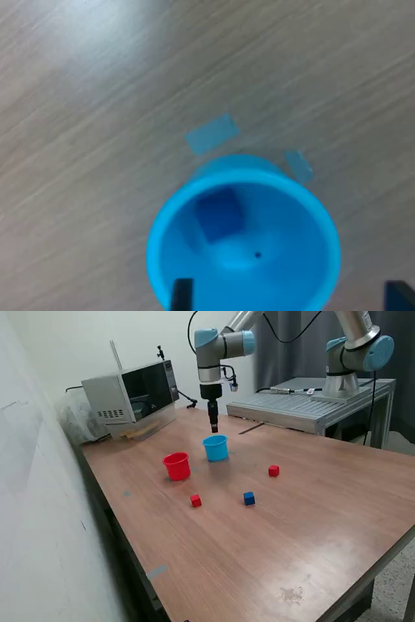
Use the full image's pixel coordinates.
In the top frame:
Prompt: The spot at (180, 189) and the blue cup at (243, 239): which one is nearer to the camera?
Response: the spot at (180, 189)

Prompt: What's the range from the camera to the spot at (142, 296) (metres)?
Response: 0.295 m

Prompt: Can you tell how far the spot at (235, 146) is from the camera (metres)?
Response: 0.264 m

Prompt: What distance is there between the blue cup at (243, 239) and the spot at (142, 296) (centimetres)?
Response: 8.8 cm

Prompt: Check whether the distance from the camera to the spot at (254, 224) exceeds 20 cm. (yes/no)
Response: yes

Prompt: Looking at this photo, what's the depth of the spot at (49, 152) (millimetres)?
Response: 270 mm

